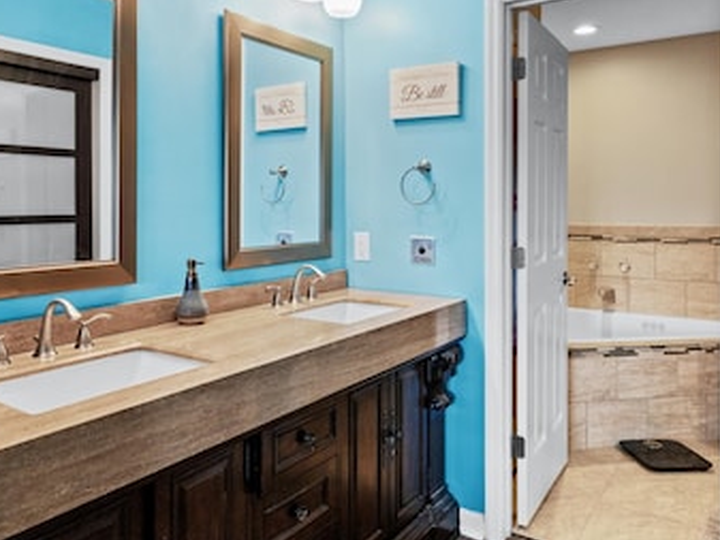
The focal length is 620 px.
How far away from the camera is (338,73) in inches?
104

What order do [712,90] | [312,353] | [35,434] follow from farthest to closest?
1. [712,90]
2. [312,353]
3. [35,434]

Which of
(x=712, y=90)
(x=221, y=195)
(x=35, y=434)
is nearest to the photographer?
(x=35, y=434)

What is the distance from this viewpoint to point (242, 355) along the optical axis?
61.8 inches

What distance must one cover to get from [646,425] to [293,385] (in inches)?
97.1

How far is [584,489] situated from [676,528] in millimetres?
403

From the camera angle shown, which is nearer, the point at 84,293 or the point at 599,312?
the point at 84,293

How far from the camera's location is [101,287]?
1741 millimetres

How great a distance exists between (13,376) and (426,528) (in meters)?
1.53

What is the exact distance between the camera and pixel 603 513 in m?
2.65

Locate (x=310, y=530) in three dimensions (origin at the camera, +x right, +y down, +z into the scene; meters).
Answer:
(-0.14, 0.71, 1.79)

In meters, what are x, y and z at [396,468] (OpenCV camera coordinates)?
(0.12, 0.66, 2.18)

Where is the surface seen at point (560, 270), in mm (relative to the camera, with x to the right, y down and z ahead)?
(931, -11, 2926)

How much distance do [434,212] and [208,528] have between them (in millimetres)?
1460

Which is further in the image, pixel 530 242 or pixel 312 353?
pixel 530 242

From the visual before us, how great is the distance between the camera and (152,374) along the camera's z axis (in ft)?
5.44

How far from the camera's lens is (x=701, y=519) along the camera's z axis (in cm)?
260

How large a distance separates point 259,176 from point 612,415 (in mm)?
2245

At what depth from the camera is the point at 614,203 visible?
14.5ft

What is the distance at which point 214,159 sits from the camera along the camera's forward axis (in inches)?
82.3

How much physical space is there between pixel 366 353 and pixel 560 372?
1.43m

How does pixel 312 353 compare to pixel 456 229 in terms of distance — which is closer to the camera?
pixel 312 353

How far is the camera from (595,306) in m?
4.47
